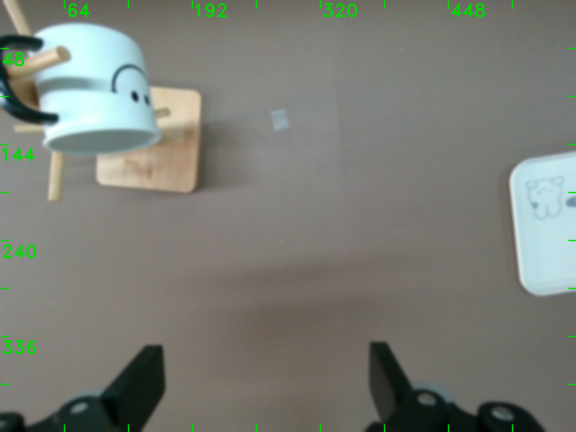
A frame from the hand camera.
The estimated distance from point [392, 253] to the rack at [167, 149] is 39.7cm.
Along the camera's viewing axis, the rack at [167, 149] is 55.0cm out.
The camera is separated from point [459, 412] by 10.6cm.
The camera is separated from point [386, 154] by 54.9cm.
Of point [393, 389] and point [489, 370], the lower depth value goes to point [393, 389].
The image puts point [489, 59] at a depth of 53.3cm.
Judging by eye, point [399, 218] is 55.7cm from the camera.
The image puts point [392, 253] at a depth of 56.2cm.
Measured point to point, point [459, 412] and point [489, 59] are 58.4cm apart.
